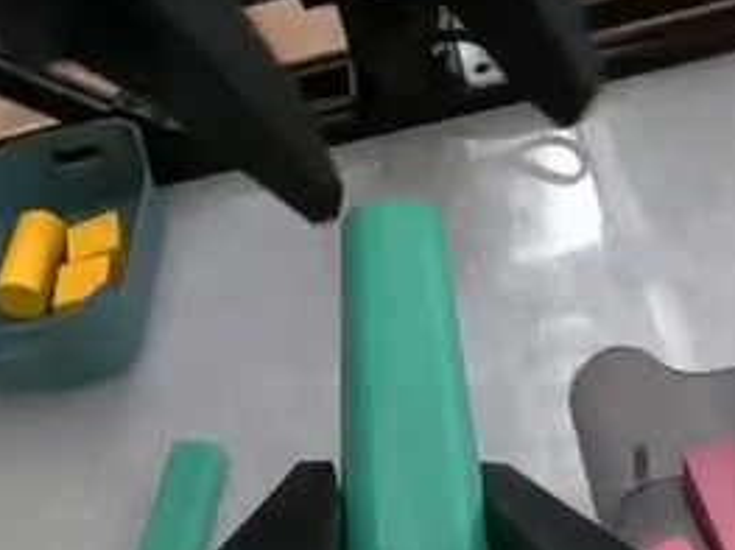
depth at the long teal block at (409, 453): 9.8cm
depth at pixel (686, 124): 50.8cm
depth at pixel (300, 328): 46.9cm
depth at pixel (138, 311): 47.9cm
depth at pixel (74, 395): 47.1cm
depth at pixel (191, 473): 40.1cm
